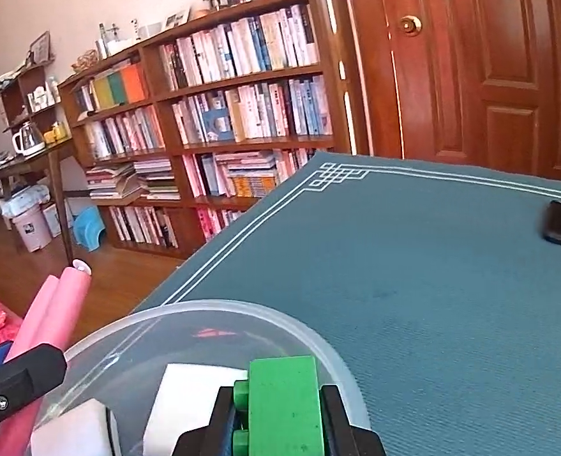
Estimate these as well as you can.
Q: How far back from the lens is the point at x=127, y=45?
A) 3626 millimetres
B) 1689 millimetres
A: B) 1689 millimetres
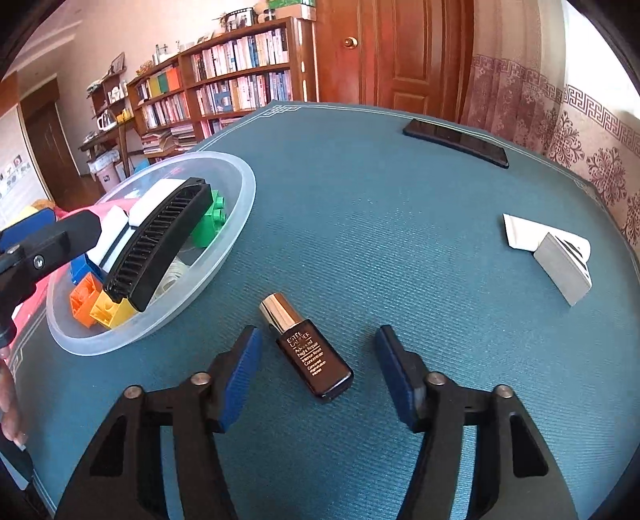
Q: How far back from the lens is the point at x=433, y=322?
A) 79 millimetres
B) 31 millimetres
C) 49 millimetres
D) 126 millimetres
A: D) 126 millimetres
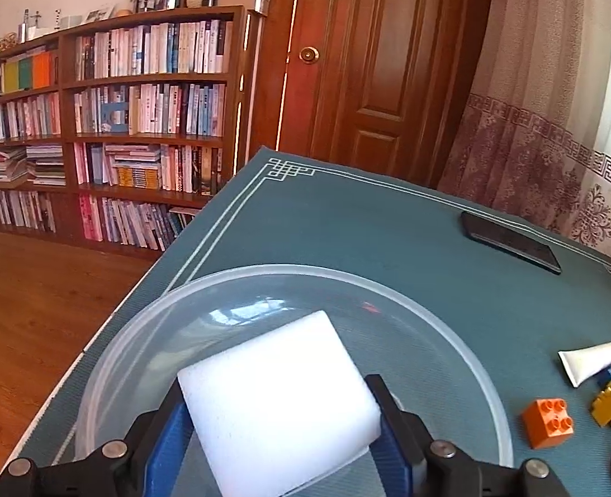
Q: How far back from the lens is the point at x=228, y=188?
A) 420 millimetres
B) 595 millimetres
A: A) 420 millimetres
